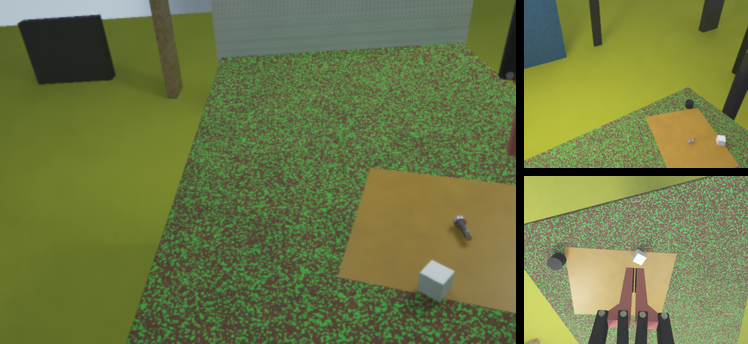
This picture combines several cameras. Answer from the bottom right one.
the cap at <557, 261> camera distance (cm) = 35.6
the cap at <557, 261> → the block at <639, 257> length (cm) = 20.9
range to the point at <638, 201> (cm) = 32.7
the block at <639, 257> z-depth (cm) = 36.5
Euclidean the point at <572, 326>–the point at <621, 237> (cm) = 39.3
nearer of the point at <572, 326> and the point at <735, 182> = point at <735, 182>
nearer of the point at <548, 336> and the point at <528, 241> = point at <528, 241>
